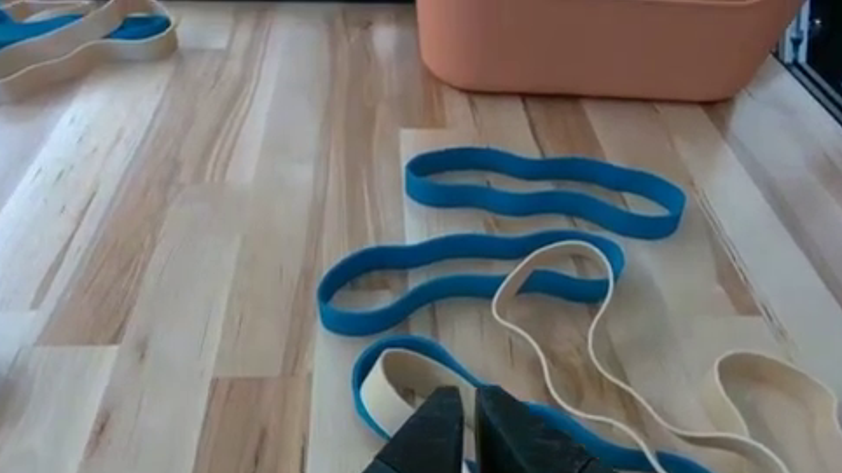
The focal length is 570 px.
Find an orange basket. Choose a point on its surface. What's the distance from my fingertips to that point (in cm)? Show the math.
Where the fingertips would meet: pixel (473, 414), depth ≈ 11.0 cm
Orange basket: pixel (645, 47), depth ≈ 36.2 cm
Ahead = object depth − fingertip depth = 36.2 − 11.0 = 25.2 cm
Right of the fingertips ≈ 13.4 cm
Down from the fingertips ≈ -19.1 cm
Straight-line distance = √(ahead² + right² + down²) = √(25.2² + 13.4² + (-19.1)²) = 34.3 cm
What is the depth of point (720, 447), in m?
0.225
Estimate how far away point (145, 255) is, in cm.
29.0
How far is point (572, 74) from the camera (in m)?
0.380
